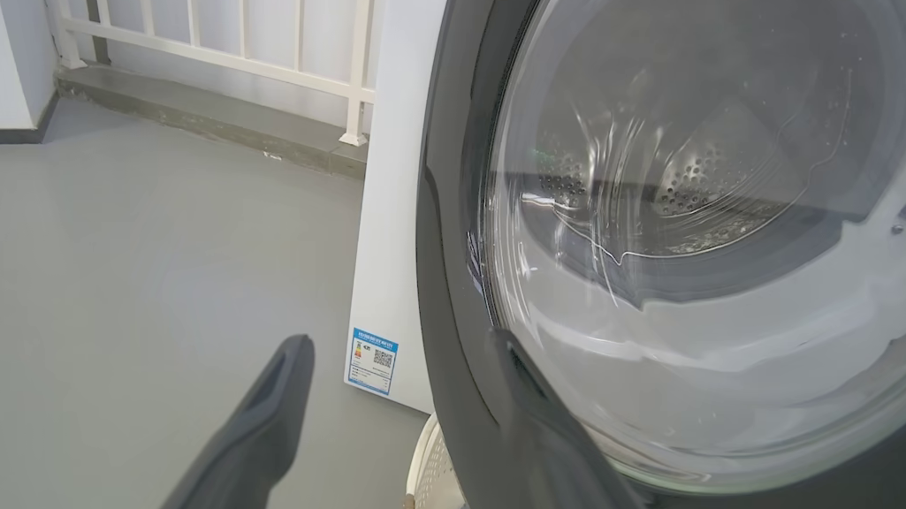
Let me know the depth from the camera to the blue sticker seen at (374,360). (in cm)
57.8 cm
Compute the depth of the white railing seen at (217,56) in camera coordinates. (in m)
1.192 m
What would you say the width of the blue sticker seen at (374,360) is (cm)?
6.5 cm
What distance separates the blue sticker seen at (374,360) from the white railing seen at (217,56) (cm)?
105.8 cm
